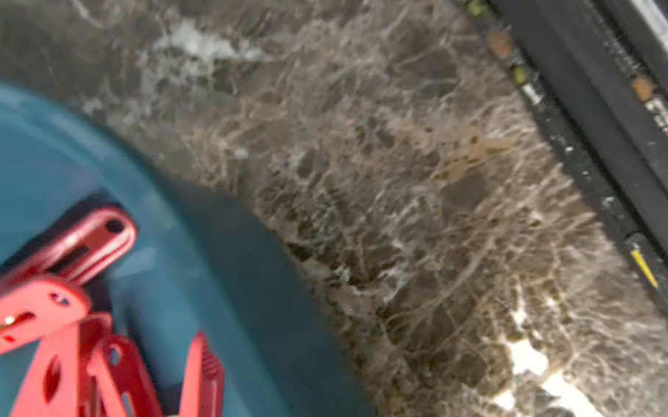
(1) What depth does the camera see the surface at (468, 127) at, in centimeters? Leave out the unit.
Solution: 12.9
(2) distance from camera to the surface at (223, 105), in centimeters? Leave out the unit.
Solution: 14.9
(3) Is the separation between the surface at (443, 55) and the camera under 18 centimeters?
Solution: Yes.
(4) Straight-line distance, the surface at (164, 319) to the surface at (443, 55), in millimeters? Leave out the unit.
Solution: 102
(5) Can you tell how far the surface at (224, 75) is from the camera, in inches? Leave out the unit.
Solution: 5.9
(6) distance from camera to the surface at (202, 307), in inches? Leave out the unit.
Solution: 3.0
